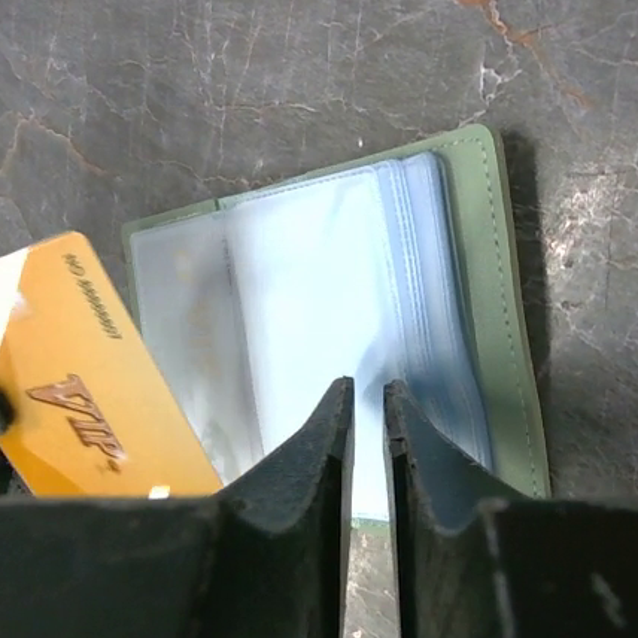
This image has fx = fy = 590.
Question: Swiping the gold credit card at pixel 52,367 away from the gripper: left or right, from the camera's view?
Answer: left

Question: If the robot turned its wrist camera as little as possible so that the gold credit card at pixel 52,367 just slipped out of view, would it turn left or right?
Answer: right

